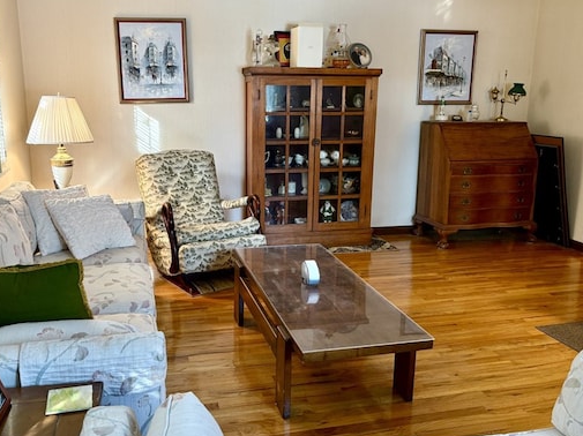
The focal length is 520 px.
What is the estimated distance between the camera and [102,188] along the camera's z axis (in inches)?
171

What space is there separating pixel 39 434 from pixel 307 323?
3.82 feet

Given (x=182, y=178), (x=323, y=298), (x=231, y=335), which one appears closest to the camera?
(x=323, y=298)

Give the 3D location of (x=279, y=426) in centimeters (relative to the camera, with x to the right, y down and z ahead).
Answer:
(-5, 86, 215)

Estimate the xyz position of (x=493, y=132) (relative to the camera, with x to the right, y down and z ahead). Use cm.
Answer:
(184, -79, 478)

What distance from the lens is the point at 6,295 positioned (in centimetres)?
164

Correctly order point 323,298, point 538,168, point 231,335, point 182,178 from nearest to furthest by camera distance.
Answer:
1. point 323,298
2. point 231,335
3. point 182,178
4. point 538,168

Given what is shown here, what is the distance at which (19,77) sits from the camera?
12.5ft

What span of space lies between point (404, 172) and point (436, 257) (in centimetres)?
99

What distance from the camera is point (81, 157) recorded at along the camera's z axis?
13.9 feet

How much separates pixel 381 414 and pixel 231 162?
285 cm

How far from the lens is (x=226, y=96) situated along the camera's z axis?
444 cm

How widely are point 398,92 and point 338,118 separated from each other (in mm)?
762

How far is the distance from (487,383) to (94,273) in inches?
79.1

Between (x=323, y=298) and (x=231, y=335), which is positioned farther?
(x=231, y=335)

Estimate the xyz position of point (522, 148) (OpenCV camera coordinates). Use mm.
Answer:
(2089, -636, 4767)

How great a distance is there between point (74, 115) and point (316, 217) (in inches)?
84.9

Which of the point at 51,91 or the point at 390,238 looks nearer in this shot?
the point at 51,91

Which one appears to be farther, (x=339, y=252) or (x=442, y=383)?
(x=339, y=252)

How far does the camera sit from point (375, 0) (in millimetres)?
4592

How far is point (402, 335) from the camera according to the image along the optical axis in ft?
6.93

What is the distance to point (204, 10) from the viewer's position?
423 cm

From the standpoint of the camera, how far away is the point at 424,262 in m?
4.29
